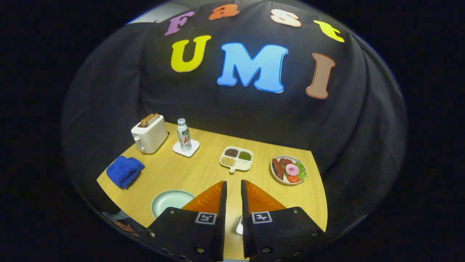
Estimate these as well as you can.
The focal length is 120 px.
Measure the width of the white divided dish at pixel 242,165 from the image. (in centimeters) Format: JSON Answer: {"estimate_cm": 15.5}
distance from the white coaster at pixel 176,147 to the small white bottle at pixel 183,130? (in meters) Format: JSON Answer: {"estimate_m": 0.152}
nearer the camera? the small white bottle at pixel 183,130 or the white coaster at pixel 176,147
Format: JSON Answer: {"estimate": "small white bottle"}
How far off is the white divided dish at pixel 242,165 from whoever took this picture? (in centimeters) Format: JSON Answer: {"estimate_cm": 53.8}
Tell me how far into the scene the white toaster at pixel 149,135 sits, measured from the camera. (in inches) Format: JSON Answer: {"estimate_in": 18.9}
